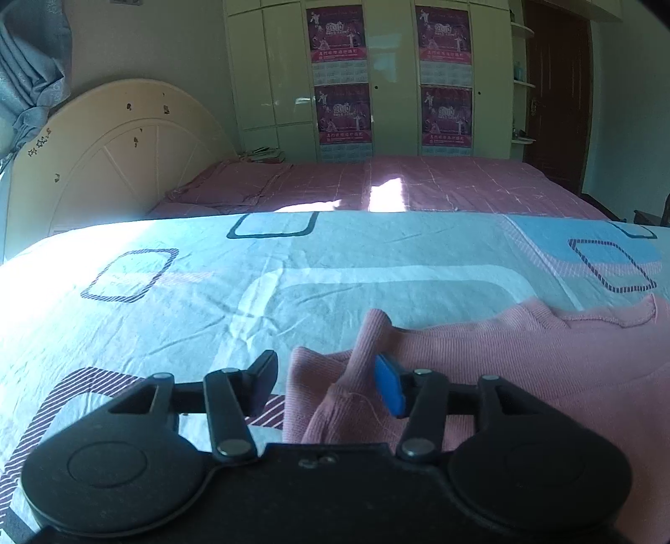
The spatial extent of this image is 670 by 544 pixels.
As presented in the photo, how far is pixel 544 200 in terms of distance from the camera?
951mm

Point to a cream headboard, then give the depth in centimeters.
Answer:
(104, 159), 87.5 centimeters

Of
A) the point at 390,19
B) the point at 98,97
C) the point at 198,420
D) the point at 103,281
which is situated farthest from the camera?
the point at 390,19

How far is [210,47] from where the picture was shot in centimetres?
152.8

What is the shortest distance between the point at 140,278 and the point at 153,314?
80 millimetres

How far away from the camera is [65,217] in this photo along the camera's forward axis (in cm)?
73.0

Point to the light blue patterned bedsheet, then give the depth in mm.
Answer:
(209,285), 280 mm

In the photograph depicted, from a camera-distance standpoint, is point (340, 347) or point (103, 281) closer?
point (340, 347)

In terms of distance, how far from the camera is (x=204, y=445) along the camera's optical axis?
14.9 cm

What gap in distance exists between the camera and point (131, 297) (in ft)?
0.893

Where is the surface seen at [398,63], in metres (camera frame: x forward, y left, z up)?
(1.731, -0.487, 1.538)

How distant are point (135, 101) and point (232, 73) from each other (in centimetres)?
119.8

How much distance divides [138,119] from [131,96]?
0.119 meters

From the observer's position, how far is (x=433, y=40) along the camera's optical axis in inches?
62.36

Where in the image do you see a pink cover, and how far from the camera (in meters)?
(418,184), 1.139 meters

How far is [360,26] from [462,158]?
3.902 feet

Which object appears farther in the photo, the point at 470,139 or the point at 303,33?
the point at 470,139

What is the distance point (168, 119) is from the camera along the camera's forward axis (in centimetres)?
122.6

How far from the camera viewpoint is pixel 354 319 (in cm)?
22.9

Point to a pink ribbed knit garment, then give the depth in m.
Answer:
(523, 356), 0.170 m

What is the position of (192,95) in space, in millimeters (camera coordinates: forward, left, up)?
(1452, 792, 1103)
